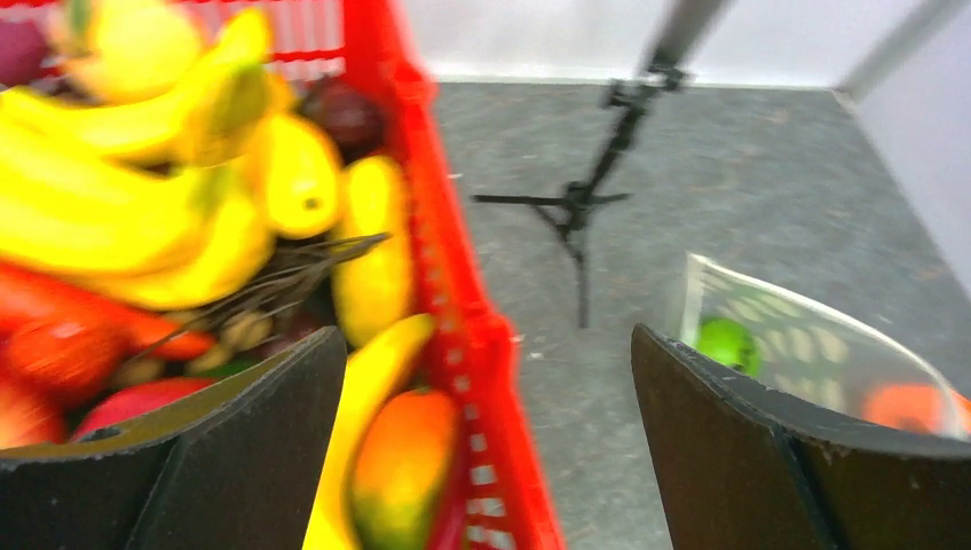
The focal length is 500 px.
Q1. How far should the end effector advance along its axis to be level with the carrot at (x=38, y=298), in mm? Leave out the unit.
A1. 57

Q2. How far apart are the fingertips and the red round toy fruit at (x=31, y=423), in mm? Leave out the unit.
A2. 179

Q3. side-to-side offset of the carrot at (x=38, y=298) from fingertips
Give it in mm. Leave out the unit. Count left as positive.
A3. +207

